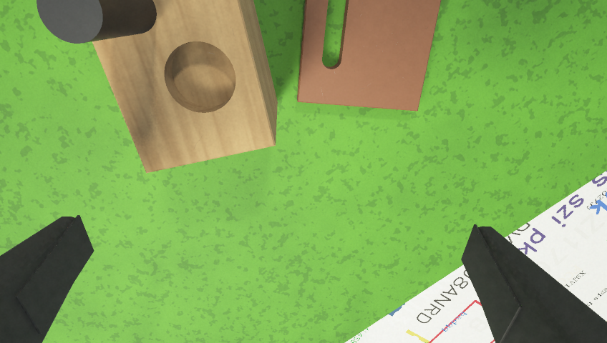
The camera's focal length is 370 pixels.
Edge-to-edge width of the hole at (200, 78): 0.8 inches
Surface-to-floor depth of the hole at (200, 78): 0.3 inches
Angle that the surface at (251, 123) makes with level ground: 0°
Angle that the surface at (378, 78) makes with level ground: 0°
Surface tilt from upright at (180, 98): 1°
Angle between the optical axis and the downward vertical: 23°
